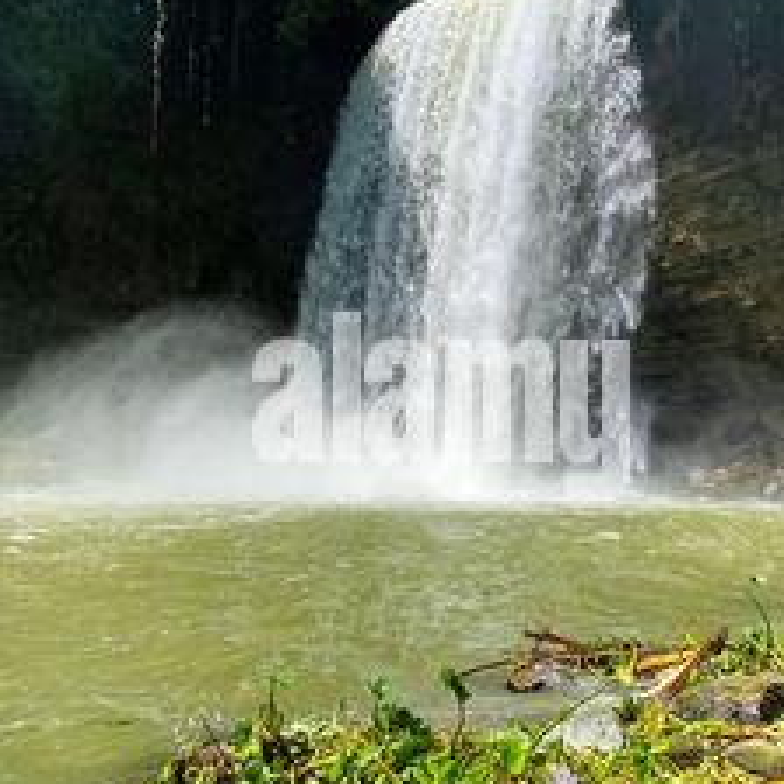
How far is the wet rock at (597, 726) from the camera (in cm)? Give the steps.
Endpoints: (561, 732), (624, 732)
Actual size ≈ 15.3 cm
Size in the image = 624 − 561 = 63 px
Focal length ≈ 990 px
Depth = focal length × actual size / size in the image = 990 × 15.3 / 63 = 240.4 cm
